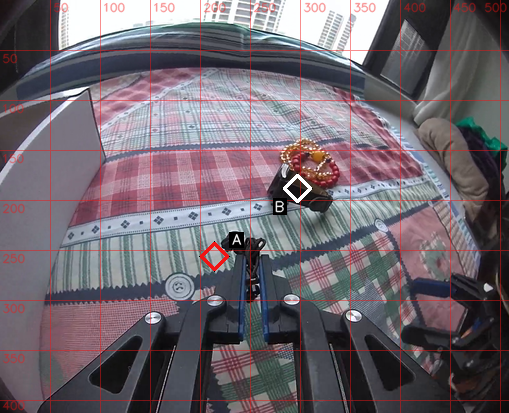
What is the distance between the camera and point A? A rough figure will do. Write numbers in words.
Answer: Sixteen centimetres.
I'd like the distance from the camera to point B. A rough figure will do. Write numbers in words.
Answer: Eighteen centimetres.
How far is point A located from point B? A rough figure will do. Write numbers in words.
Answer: Nine centimetres.
